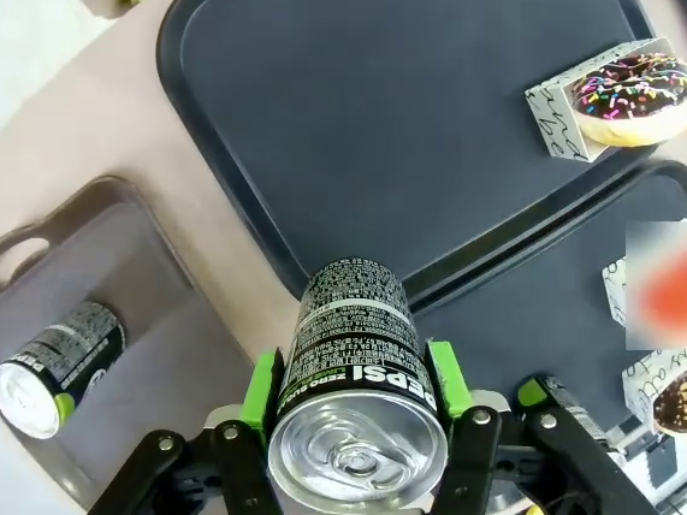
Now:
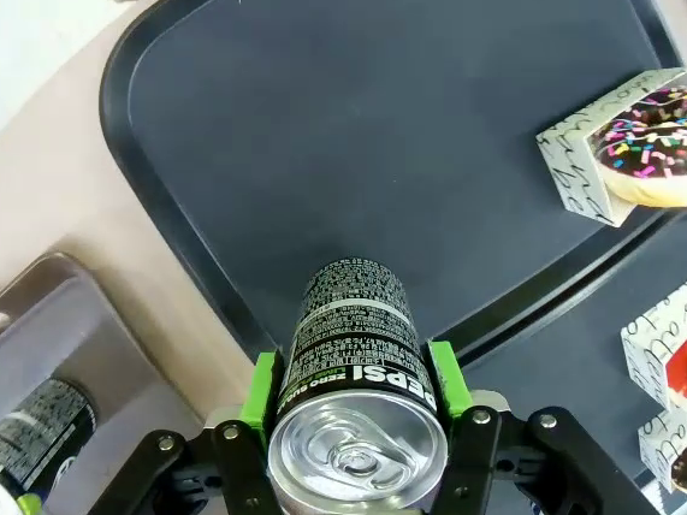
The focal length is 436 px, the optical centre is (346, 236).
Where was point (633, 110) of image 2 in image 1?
[606, 70]
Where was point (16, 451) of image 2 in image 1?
[56, 354]
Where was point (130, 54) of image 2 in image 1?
[187, 7]
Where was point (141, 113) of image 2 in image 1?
[193, 59]
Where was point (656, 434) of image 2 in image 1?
[638, 376]
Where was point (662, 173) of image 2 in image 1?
[626, 115]
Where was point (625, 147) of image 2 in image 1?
[595, 96]
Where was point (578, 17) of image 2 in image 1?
out of view
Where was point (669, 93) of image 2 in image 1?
[638, 58]
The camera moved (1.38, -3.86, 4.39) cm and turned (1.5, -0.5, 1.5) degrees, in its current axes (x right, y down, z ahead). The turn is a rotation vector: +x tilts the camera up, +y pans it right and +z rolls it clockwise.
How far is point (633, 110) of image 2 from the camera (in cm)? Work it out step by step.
In image 1: (606, 70)
Lens distortion: too large to triangulate
Estimated depth ≈ 19.7 cm
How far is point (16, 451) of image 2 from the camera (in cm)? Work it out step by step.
In image 1: (56, 354)
Lens distortion: too large to triangulate
Estimated depth ≈ 16.9 cm
